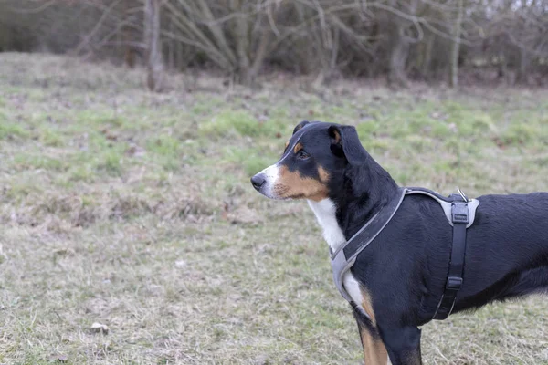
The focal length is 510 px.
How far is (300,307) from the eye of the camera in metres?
4.11

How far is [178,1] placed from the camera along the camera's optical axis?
1354 cm

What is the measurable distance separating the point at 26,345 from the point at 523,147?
28.1ft

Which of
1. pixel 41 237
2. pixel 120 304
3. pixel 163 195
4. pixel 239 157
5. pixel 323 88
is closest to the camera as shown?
pixel 120 304

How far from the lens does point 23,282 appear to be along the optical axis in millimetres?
4250

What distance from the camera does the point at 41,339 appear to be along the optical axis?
351 cm

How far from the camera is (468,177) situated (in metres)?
7.20

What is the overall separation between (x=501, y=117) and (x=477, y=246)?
31.9 ft

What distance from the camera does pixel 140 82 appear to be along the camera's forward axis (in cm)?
1337

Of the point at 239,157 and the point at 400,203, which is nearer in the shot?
the point at 400,203

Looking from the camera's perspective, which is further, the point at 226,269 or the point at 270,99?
the point at 270,99

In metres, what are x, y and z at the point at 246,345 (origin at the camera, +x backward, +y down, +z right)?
(-3.61, 1.16, -0.20)

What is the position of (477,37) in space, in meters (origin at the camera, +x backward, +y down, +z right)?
(-17.75, -5.05, 7.09)

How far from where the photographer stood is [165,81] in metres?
12.6

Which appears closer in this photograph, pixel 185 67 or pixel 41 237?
pixel 41 237

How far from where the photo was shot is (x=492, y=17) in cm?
1583

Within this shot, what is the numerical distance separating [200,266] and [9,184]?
2780 mm

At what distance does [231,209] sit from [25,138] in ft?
12.4

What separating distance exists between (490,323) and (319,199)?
2023mm

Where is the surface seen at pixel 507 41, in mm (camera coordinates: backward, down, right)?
(-17844, -4950, 8186)

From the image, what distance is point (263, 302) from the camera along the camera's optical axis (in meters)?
4.20

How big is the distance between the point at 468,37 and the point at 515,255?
1676 centimetres

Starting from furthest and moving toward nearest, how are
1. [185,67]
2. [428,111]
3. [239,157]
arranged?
[185,67] > [428,111] > [239,157]
